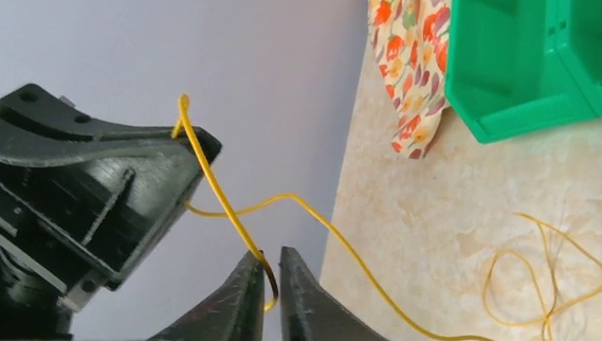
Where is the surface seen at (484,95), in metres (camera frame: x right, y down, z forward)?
(0.180, -0.073, 0.461)

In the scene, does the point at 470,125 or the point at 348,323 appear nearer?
the point at 348,323

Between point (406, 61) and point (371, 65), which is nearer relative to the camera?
point (406, 61)

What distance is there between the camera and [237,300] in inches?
3.74

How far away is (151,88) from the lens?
0.722 metres

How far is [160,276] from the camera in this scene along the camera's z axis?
2.438 ft

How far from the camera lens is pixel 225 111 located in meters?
0.771

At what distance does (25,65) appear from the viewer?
65.1 centimetres

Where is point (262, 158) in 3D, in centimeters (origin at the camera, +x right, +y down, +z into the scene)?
(-6.7, -2.1, 80.0)

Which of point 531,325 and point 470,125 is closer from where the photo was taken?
point 531,325

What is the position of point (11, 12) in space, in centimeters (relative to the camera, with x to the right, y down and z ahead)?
(-41.3, -22.5, 64.2)

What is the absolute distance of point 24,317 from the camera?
28.1 cm

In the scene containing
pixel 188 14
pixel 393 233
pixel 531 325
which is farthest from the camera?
pixel 188 14

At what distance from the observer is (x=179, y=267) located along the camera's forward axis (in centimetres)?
75.4

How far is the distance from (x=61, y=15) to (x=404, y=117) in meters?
0.518

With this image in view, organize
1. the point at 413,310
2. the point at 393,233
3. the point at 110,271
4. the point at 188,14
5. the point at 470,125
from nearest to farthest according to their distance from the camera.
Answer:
1. the point at 110,271
2. the point at 470,125
3. the point at 413,310
4. the point at 393,233
5. the point at 188,14

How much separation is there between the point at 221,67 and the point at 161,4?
0.132 m

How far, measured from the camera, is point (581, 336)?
0.363 metres

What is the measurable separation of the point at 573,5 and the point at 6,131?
0.373 metres

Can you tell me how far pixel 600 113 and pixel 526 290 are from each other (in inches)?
6.56

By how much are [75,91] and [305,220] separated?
0.436 m

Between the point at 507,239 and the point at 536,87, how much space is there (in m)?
0.150

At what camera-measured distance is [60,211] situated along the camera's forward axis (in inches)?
7.92
